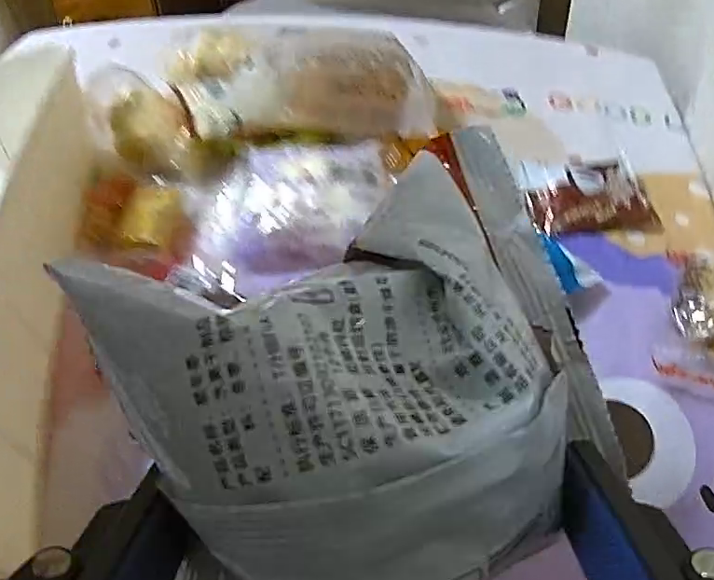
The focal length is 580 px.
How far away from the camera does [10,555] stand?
6.99 inches

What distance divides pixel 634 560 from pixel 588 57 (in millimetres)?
463

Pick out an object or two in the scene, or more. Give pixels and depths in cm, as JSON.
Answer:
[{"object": "grey printed bag", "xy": [361, 381], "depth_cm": 7.5}]

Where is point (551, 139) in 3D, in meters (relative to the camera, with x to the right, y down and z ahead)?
(0.129, -0.101, 0.358)

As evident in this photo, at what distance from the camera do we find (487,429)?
0.073 metres

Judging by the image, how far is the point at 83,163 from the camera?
0.327 metres

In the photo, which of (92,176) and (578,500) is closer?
(578,500)

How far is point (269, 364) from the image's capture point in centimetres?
7.6

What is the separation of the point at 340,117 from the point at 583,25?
1.162 feet

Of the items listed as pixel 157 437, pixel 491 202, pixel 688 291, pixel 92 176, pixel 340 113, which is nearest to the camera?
pixel 157 437

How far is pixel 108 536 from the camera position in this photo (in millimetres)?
76

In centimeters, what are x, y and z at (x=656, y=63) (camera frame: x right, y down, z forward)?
(26.8, -20.6, 43.6)

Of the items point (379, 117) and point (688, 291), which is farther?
point (379, 117)

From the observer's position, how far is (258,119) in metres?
0.312

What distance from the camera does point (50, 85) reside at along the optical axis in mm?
271

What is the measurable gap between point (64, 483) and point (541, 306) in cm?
22.4

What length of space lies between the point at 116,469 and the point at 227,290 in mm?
106

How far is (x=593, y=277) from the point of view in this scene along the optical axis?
27.7 cm
